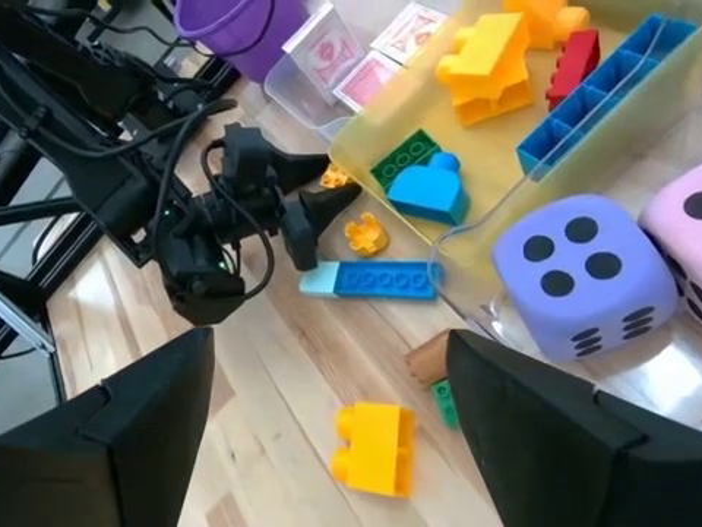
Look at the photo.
Query: To move the green block near <411, 154> onto the spot of the red block near <576, 60> by the shortest path, which way does it go in the image, right or left?
Result: right
Query: Would a robot that believes the purple die near <587, 278> is further right than the green block near <411, 154> in this view be mistaken?
Result: no
Query: Which half of the frame is the better place to drop a tool that must not touch the purple die near <587, 278>, right or left?
Result: left
Query: If the pink die near <698, 218> is the target, which direction of camera turn would worsen the aim, right or left?
Result: left
Query: Sorting items by how far they are from the camera, farthest first, does the pink die near <698, 218> come after the green block near <411, 154>?
Result: yes
Query: Should the photographer's focus distance for the pink die near <698, 218> be set nearer or farther compared with that for the green block near <411, 154>?
Result: nearer
